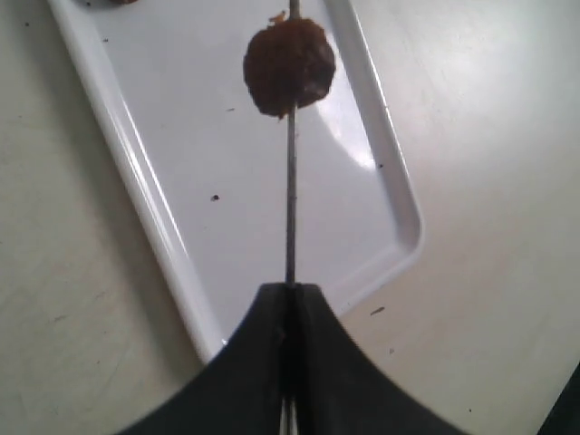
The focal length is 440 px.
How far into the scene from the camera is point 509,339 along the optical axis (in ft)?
1.353

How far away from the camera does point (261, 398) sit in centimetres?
6.7

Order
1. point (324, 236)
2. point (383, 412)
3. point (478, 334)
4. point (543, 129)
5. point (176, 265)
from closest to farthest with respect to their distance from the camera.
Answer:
1. point (383, 412)
2. point (176, 265)
3. point (324, 236)
4. point (478, 334)
5. point (543, 129)

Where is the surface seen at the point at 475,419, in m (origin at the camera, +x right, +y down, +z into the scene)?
(0.156, 0.185, 0.376)

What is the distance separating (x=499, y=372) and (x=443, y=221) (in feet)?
0.491

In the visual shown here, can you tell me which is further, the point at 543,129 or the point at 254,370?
the point at 543,129

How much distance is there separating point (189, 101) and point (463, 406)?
0.322 metres

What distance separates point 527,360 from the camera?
42.5cm

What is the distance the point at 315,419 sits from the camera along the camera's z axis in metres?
0.063

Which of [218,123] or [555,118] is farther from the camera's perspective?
[555,118]

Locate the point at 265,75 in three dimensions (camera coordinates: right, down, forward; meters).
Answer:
(-0.005, -0.030, 0.110)

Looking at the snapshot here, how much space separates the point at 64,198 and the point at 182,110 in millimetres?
78

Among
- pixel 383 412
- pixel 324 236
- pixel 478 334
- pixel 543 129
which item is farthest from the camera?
pixel 543 129

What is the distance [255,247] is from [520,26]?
1.262 ft

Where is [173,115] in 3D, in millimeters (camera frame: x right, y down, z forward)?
(-64, -45, 249)

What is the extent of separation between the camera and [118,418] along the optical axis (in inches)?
8.77

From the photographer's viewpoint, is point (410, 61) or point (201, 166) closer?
point (201, 166)

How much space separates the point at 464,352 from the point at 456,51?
0.857ft

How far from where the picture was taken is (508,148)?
43.6 cm

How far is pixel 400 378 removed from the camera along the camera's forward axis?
1.089ft

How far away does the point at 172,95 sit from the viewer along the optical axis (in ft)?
0.820

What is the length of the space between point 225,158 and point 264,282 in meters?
0.079

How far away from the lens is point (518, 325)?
421 mm
